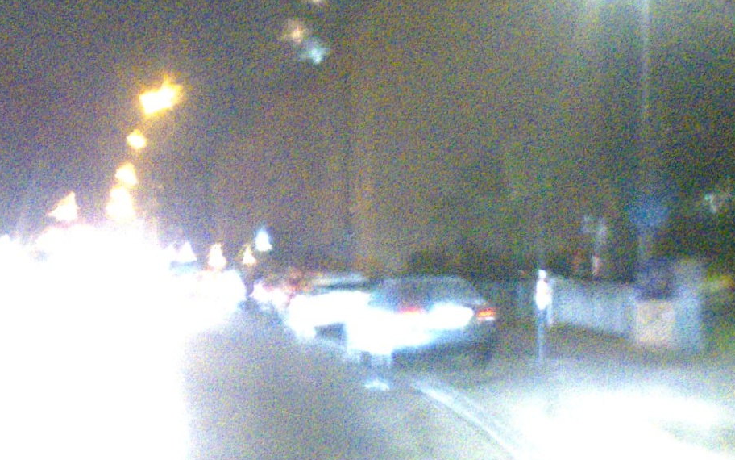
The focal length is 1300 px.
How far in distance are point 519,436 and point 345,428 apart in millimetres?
2369

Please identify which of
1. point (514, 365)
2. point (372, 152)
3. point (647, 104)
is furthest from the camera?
point (372, 152)

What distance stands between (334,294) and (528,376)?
12030 mm

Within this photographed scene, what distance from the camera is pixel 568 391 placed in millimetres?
18169

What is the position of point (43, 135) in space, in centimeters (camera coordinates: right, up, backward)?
(-1258, 350, -4977)

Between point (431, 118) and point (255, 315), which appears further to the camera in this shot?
point (431, 118)

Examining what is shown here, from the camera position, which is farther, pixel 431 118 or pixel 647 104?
pixel 431 118

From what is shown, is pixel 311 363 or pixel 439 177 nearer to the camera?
pixel 311 363

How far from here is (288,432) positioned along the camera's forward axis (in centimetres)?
1242

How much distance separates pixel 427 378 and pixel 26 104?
32985mm

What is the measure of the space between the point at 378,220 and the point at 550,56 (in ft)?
40.6

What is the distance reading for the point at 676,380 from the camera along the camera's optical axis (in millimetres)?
19548

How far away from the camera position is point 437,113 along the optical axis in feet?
227

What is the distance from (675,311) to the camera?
77.0 ft

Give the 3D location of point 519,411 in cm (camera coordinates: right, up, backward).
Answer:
(175, -202, -1533)

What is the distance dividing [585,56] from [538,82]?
2.91 metres

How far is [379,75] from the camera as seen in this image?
68.9 m

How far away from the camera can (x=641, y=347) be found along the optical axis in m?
24.9

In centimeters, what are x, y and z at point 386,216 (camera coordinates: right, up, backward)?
(97, 67, -6875)

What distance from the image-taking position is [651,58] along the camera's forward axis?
25.8 meters

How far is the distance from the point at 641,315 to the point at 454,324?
5.29m

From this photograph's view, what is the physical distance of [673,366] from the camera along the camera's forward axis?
77.1ft

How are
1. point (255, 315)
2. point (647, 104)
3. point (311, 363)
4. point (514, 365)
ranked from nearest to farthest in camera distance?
1. point (514, 365)
2. point (647, 104)
3. point (311, 363)
4. point (255, 315)
